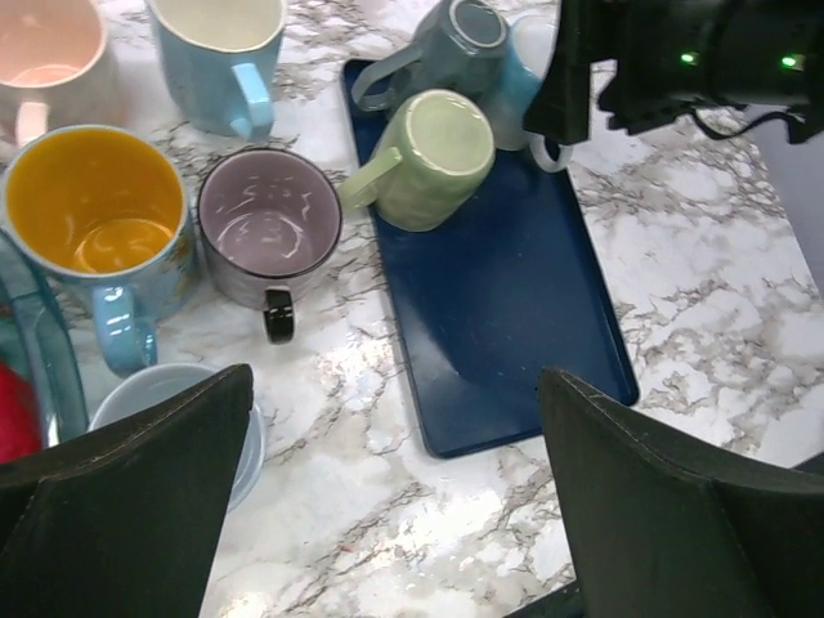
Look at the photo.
The green mug seen at (433, 155) has a width of 3.2 inches.
The longest side of the green mug seen at (433, 155) is approximately 4.5 inches.
From the purple cup seen at (271, 213) to the blue mug seen at (233, 97) it is 3.2 inches.
Measured in 3D, the distance from the dark blue rectangular tray seen at (498, 292) to the green mug seen at (433, 155) is 5.8 inches.
